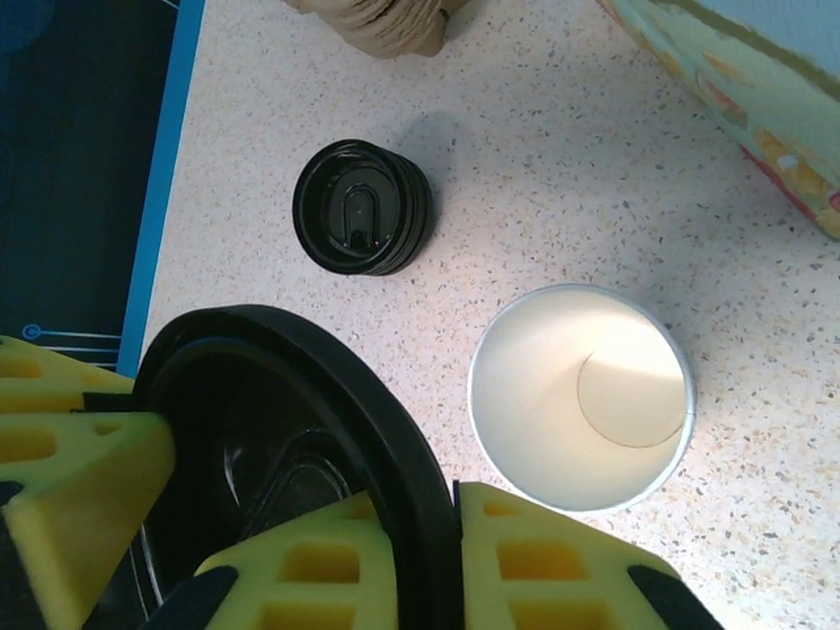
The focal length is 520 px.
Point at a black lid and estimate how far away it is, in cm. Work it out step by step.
Location: (362, 200)
Edges: (293, 208), (431, 208)
Apparent size = 431 - 293 = 138 px
Real size ~ 9.7 cm
Distance from the camera = focal length * real size / apparent size = 520 * 9.7 / 138 = 36.6 cm
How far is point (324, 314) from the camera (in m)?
0.43
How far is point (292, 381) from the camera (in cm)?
7.9
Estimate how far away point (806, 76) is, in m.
0.14
